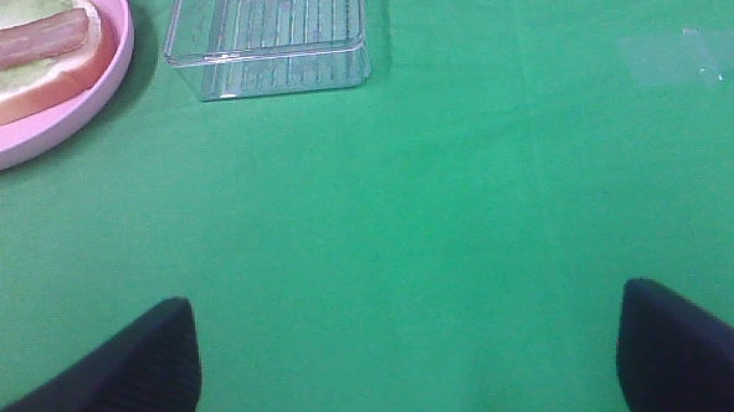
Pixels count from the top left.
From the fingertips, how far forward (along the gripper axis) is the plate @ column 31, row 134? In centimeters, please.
~28 centimetres.
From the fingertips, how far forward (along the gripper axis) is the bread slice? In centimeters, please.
~34 centimetres.
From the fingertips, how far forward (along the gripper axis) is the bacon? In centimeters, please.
~36 centimetres.
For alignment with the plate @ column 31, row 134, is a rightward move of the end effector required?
No.
